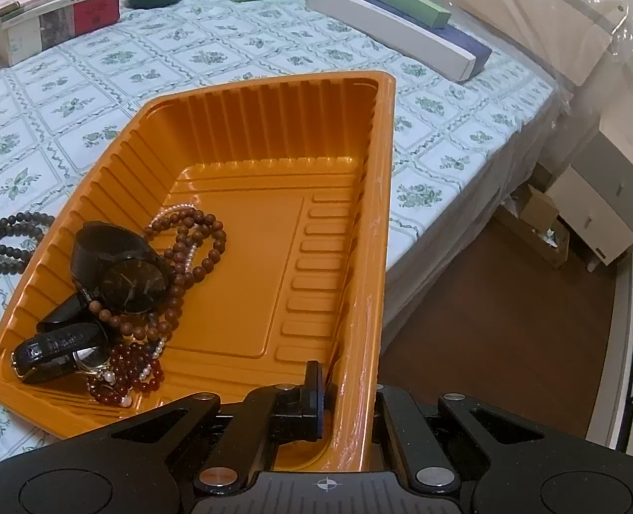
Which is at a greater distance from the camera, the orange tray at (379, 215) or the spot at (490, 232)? spot at (490, 232)
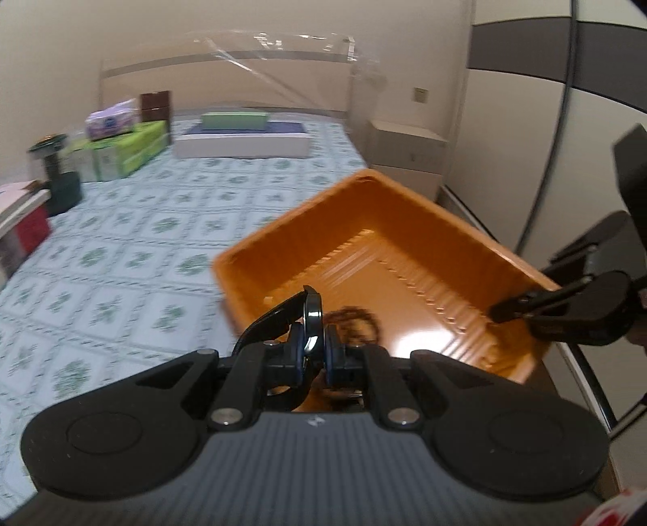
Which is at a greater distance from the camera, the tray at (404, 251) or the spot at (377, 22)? spot at (377, 22)
